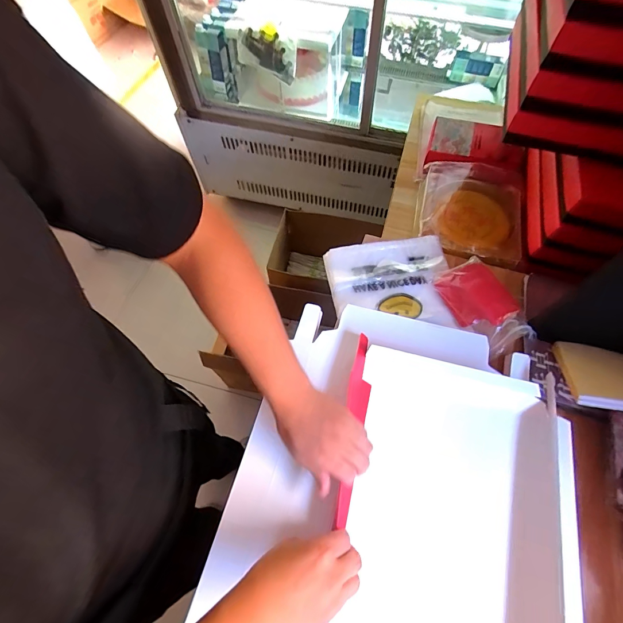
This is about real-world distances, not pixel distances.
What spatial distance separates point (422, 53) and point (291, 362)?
1655 millimetres

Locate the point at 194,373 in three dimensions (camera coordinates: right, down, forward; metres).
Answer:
(-0.356, 0.195, 1.033)

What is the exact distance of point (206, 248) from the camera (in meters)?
0.313

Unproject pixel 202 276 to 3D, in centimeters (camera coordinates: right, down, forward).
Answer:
(-10.3, -3.3, 32.3)

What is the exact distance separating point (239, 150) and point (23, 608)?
4.673 ft

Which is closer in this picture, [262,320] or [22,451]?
[22,451]

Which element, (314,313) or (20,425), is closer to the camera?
(20,425)

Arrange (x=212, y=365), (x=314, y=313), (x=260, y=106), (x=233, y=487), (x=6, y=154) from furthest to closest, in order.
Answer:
1. (x=260, y=106)
2. (x=212, y=365)
3. (x=314, y=313)
4. (x=233, y=487)
5. (x=6, y=154)

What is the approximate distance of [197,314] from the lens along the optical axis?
940 mm

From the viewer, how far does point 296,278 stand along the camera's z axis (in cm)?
106.7

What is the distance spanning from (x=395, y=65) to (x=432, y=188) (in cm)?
102.8

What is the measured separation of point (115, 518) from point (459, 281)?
499 millimetres

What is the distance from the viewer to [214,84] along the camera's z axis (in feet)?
4.177

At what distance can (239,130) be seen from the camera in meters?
1.263

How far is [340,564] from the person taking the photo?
0.306 m

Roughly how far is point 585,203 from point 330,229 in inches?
34.65

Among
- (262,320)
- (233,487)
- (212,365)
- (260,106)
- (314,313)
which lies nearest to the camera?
(262,320)

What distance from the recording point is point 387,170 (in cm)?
123.1

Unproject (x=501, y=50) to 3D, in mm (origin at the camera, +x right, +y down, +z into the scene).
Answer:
(728, -989, 1232)

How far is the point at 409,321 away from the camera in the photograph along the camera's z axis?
1.576 ft

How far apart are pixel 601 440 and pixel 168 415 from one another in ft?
1.791

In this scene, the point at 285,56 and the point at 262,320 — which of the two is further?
the point at 285,56

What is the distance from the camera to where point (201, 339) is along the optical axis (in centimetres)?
95.9
